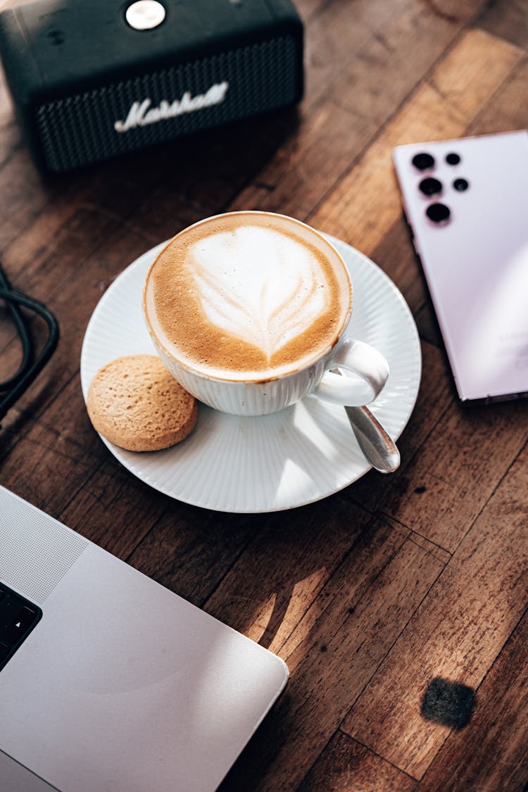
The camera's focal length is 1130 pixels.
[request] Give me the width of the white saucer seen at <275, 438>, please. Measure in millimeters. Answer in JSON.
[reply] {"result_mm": 156}
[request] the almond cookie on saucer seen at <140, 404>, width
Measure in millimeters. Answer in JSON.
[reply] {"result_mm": 52}
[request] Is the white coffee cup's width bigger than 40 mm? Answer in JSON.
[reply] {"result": true}
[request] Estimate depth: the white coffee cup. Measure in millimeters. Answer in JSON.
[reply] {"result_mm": 508}
